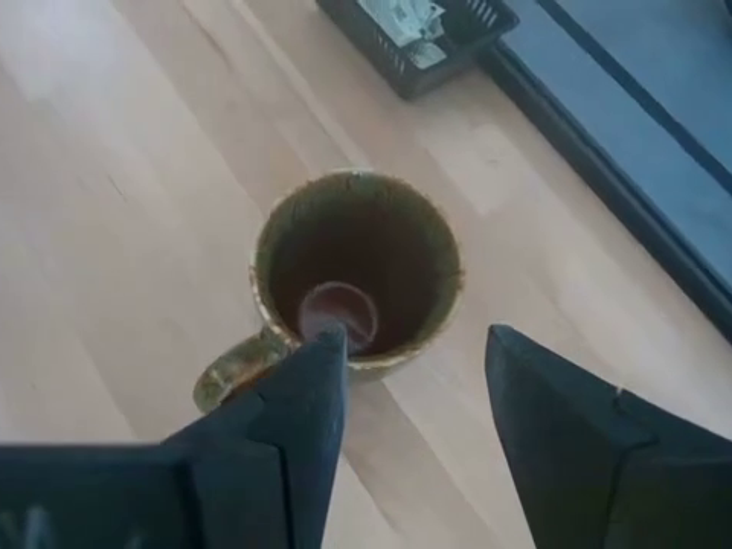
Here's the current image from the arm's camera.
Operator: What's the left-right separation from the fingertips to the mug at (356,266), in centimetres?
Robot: Probably 1.7 centimetres to the left.
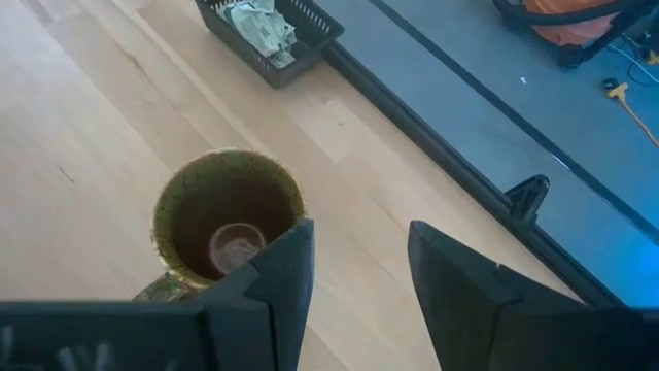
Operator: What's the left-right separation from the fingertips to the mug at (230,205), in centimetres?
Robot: Probably 9.5 centimetres to the left.
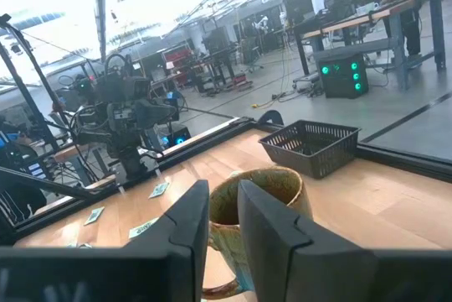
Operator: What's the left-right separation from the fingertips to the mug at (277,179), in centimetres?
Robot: Probably 7.5 centimetres to the right.
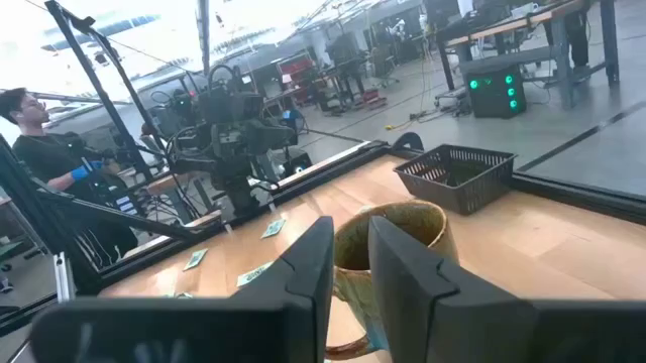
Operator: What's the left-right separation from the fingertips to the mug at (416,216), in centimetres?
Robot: Probably 7.5 centimetres to the right.
